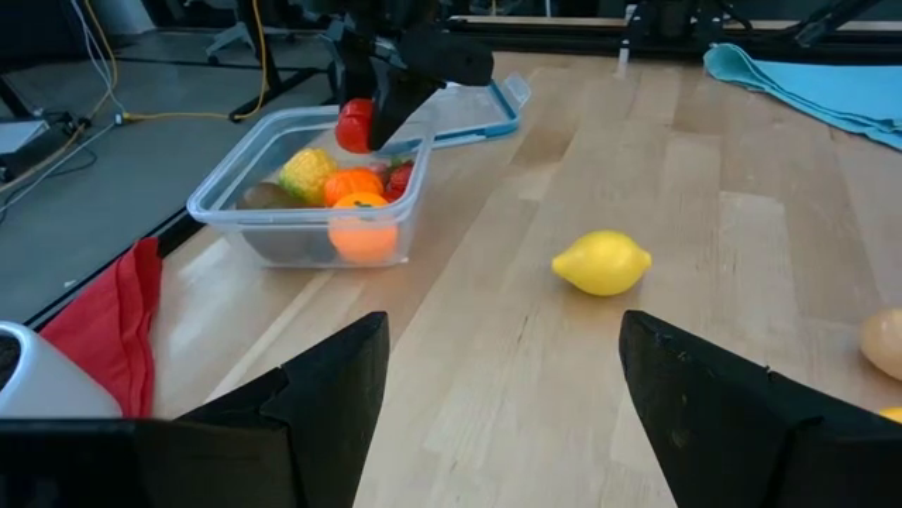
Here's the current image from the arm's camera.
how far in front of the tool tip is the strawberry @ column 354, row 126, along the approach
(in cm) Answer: about 29.1 centimetres
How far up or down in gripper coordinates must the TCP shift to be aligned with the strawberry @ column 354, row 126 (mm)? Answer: up 30 millimetres
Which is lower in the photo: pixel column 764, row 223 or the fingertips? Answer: the fingertips
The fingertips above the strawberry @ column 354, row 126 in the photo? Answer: no
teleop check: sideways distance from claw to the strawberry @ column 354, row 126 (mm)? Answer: left 94 millimetres
